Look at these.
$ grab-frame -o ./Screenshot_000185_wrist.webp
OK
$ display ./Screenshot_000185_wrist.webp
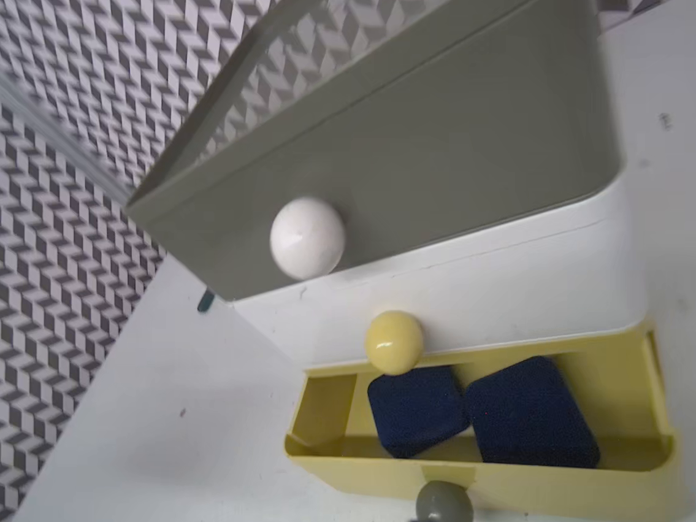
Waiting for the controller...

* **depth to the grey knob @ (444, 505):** 19.8 cm
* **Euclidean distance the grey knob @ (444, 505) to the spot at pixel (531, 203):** 14.1 cm
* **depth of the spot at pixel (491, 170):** 13.7 cm
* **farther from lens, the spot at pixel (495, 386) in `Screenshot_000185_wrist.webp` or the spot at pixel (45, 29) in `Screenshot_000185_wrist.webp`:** the spot at pixel (45, 29) in `Screenshot_000185_wrist.webp`
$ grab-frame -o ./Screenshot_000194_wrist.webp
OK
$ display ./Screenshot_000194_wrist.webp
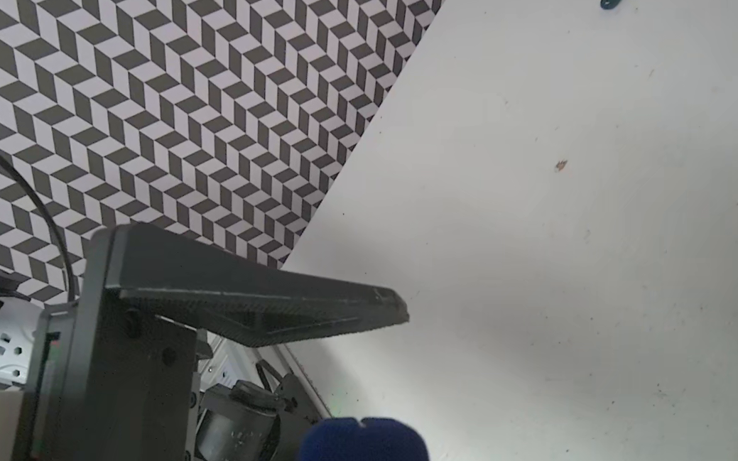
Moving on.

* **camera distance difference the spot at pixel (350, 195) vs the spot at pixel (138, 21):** 9.5 cm
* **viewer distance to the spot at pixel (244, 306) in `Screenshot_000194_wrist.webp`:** 12.4 cm
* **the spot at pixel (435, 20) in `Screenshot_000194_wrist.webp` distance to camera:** 67.5 cm
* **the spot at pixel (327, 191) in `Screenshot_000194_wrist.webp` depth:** 66.9 cm
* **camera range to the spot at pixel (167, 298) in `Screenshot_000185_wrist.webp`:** 63.4 cm
